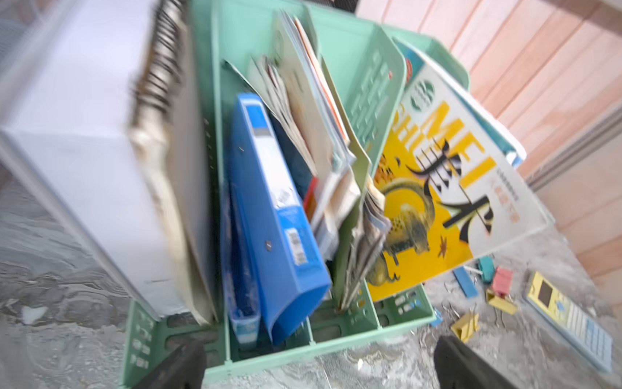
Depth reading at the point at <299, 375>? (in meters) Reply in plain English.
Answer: I'd say 0.290m.
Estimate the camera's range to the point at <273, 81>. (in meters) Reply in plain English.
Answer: It's about 0.223m away.
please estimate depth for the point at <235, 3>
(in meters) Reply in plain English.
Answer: 0.225m from the camera.
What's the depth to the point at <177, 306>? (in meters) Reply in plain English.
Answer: Roughly 0.273m from the viewpoint.
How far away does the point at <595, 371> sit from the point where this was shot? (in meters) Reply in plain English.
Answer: 0.392m, roughly.
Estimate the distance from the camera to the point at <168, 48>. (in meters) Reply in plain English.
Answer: Maybe 0.122m.
